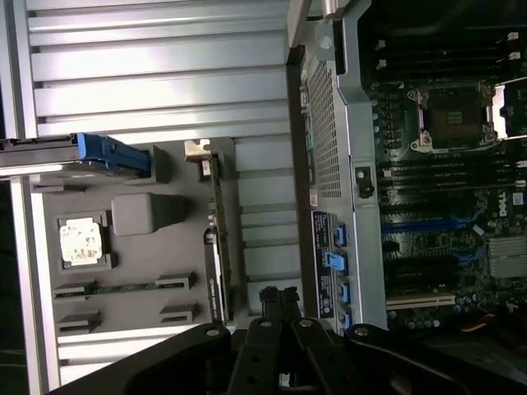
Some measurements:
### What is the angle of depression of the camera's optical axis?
89 degrees

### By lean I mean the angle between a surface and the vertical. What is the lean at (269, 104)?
90 degrees

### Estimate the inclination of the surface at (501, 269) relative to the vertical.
78 degrees

